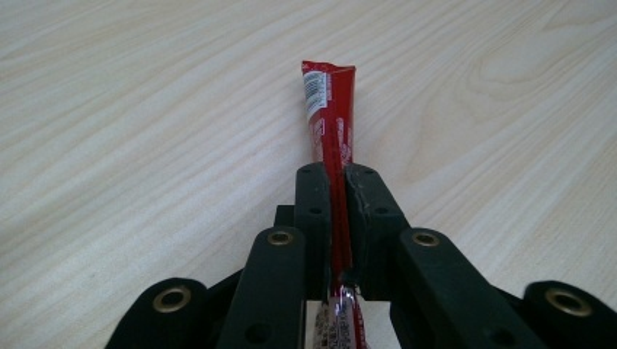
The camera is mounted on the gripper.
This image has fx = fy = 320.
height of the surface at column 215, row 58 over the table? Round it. 0.00 meters
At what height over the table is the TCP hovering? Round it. 0.03 meters
